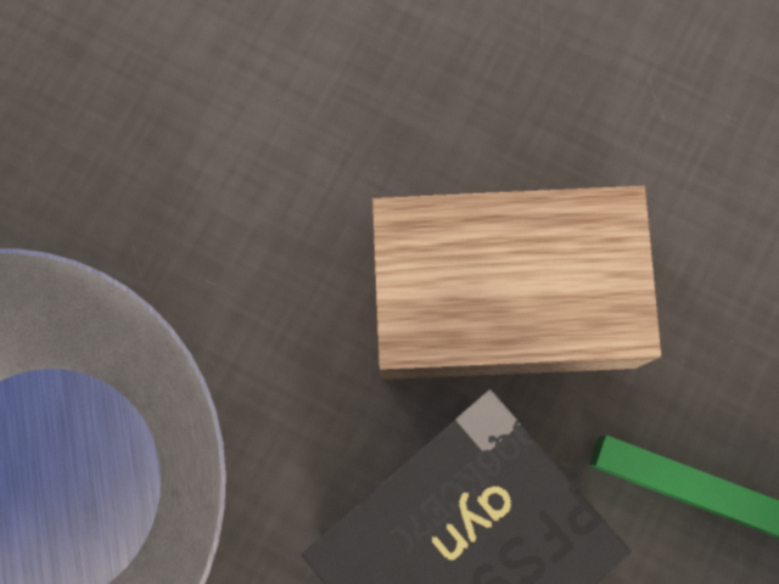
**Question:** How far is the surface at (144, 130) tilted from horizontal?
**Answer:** 0°

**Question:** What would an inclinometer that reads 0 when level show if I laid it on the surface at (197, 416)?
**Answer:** 60°

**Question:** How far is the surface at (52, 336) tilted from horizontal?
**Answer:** 53°

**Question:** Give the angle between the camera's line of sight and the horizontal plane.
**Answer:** 79°

